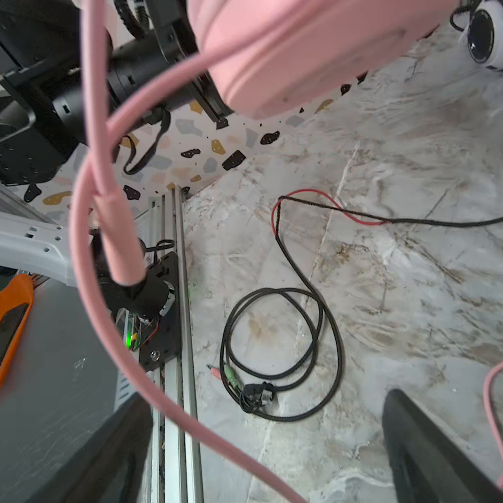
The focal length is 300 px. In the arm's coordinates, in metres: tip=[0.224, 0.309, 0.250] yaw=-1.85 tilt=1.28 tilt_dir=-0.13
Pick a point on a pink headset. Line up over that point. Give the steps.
Pink headset: pixel (284, 35)
Spot straight below the gripper: (389, 493)
Offset right in the image ≈ 0.039 m (measured in the arm's xy plane; from this camera angle, the point appears left of the landing spot)
Offset up in the image ≈ 0.070 m
Image right, in the arm's axes = (cos(yaw), sin(yaw)) = (cos(-1.85), sin(-1.85)) = (-0.276, -0.961)
Image up, in the arm's axes = (-sin(yaw), cos(yaw)) = (0.961, -0.276)
Move = offset right × image right + offset up × image up = 0.039 × (-0.276, -0.961) + 0.070 × (0.961, -0.276) = (0.057, -0.057) m
Goal = tip + move = (0.224, 0.309) + (0.057, -0.057) = (0.281, 0.252) m
Length of the move = √(0.057² + (-0.057)²) = 0.081 m
Lined up before moving (within 0.02 m)? 0.081 ≥ 0.02, so no
